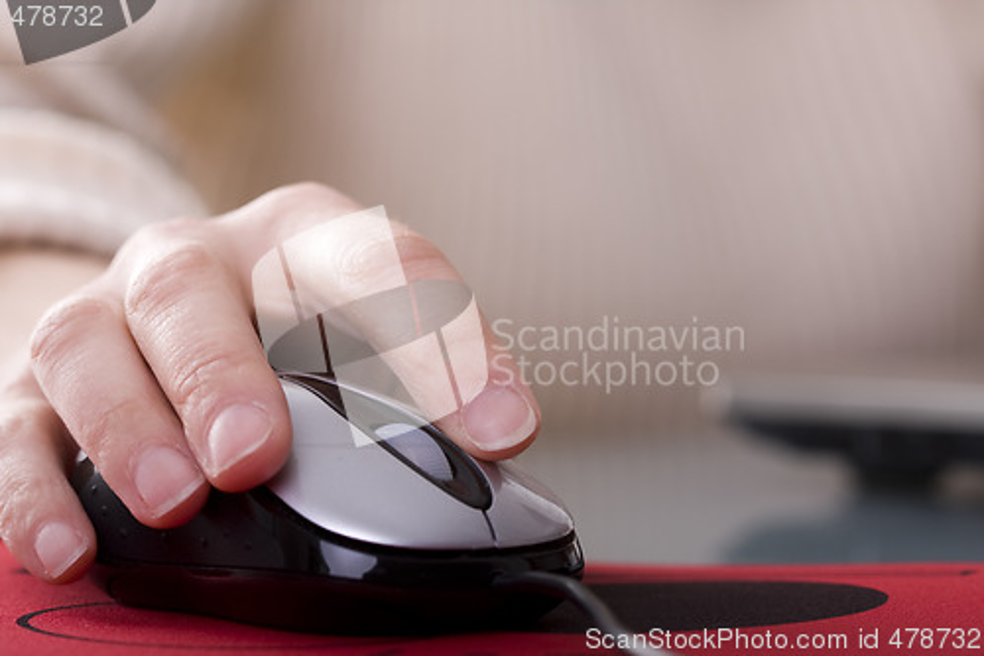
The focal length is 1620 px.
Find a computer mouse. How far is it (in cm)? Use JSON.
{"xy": [349, 530], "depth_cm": 29.4}
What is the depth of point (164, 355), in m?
0.33
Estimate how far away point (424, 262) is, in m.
0.36
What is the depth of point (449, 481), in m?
0.31
